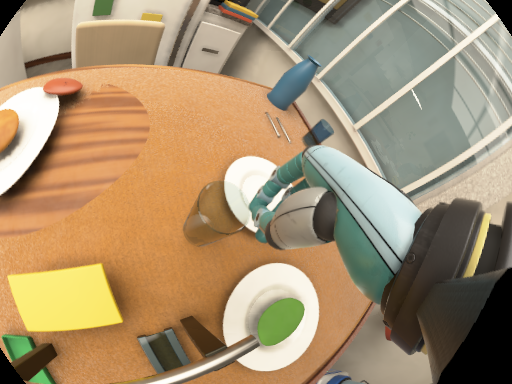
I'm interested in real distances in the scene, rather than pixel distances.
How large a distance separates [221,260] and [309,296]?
22.4cm

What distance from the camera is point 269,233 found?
0.130 metres

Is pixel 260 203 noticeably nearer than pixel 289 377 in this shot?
Yes

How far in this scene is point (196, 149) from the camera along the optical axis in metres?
0.383

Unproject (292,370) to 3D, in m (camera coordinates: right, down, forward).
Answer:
(0.083, 0.405, 0.260)

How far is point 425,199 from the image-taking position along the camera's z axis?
0.475 metres

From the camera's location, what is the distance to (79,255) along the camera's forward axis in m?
0.175

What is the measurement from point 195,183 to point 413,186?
73.8cm

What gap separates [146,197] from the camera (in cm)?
28.3

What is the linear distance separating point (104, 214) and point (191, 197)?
0.558 ft

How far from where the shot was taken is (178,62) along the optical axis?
3.237 feet

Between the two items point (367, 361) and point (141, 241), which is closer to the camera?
point (141, 241)

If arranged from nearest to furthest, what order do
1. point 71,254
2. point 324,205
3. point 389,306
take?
point 389,306 → point 324,205 → point 71,254

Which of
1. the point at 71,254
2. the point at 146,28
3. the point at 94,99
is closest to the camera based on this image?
the point at 71,254

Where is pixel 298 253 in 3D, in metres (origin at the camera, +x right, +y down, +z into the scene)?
(0.103, 0.149, 0.413)

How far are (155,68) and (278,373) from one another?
2.891 ft

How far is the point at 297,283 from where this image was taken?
35.6cm

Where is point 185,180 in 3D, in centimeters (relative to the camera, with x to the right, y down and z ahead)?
(-14.0, -2.3, 33.9)

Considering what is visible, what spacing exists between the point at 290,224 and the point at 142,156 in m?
0.334

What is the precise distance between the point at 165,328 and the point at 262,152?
18.42 inches

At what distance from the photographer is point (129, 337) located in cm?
16.5

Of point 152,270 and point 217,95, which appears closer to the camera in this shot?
point 152,270

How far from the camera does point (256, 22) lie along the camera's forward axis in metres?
1.008
